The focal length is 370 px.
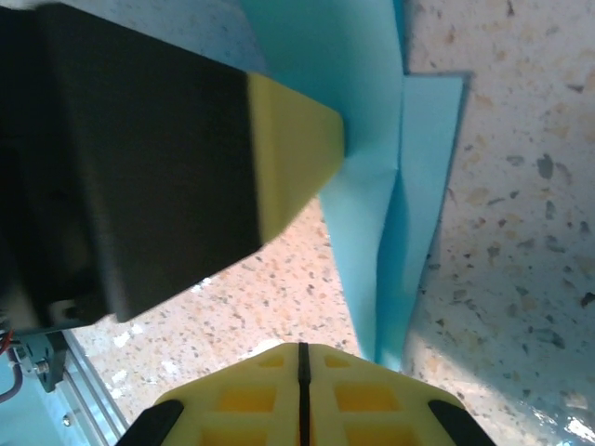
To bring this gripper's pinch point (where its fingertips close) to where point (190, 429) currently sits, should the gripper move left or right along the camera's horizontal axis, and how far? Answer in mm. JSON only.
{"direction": "left", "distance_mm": 18}

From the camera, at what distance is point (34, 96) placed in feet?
0.200

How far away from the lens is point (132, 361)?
22.1 centimetres

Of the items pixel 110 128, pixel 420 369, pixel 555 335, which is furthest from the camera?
pixel 420 369

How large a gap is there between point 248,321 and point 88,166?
0.100 m

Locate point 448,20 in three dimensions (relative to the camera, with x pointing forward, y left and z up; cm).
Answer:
(8.4, -3.5, 4.8)

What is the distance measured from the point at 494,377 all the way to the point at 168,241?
0.085 meters

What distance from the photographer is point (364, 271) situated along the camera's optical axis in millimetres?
108

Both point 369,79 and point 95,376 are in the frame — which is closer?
point 369,79

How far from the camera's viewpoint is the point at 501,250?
85 mm

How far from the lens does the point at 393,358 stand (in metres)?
0.107

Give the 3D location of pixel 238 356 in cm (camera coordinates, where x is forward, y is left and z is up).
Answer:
(15.5, 2.6, -5.5)

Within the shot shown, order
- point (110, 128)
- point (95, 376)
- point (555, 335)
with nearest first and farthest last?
point (110, 128)
point (555, 335)
point (95, 376)

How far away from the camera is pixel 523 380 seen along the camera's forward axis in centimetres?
8.7

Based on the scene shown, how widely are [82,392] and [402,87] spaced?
1.074 ft

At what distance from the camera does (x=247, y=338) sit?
14.9cm

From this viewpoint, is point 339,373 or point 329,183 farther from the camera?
point 329,183

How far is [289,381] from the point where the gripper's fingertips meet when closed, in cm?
2.5

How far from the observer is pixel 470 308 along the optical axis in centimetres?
9.2

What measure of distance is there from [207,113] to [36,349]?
1.143 feet

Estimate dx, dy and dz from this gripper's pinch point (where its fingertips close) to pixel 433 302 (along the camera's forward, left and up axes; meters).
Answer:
(0.005, -0.035, 0.014)

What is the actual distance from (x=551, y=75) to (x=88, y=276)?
10.5cm

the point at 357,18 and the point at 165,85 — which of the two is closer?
the point at 165,85

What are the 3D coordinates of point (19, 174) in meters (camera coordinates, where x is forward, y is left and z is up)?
(0.065, 0.051, 0.010)

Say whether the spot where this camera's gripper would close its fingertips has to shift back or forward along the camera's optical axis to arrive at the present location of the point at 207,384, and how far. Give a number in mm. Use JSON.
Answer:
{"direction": "back", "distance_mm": 25}

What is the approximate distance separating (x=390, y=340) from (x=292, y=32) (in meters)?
0.093

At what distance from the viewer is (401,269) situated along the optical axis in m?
0.101
